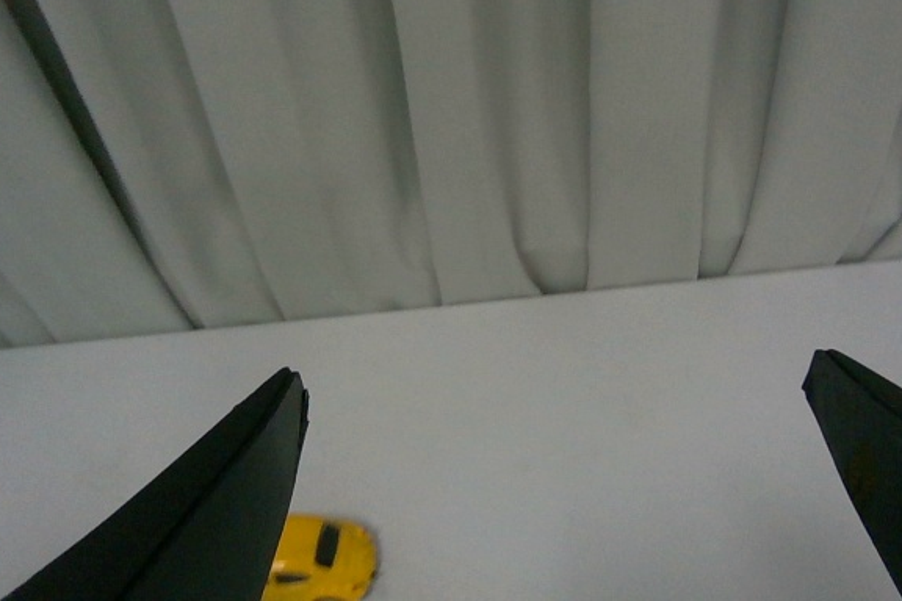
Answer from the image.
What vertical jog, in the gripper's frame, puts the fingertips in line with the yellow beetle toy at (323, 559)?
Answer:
0.252 meters down.
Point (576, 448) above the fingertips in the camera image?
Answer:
No.
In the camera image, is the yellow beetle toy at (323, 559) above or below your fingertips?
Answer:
Below.
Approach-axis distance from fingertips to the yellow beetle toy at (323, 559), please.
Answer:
About 0.126 meters.
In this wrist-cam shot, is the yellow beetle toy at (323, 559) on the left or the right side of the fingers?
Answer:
Left.
